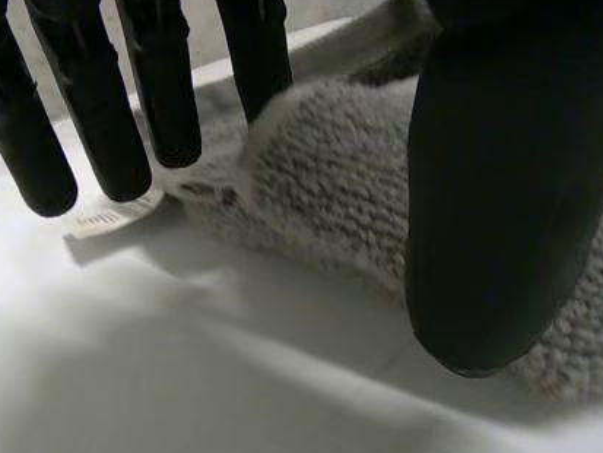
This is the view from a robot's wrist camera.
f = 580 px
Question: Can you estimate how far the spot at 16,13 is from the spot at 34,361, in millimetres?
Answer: About 458 mm

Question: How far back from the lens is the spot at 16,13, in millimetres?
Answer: About 561 mm

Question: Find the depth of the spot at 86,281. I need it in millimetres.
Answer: About 286 mm

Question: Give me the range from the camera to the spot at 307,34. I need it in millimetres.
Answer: About 828 mm

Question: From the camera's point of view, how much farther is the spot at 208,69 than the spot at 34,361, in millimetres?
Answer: About 487 mm

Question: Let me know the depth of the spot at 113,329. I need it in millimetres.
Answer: About 246 mm

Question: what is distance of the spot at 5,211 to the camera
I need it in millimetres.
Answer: About 388 mm

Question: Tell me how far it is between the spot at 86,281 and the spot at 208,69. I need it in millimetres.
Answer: About 487 mm

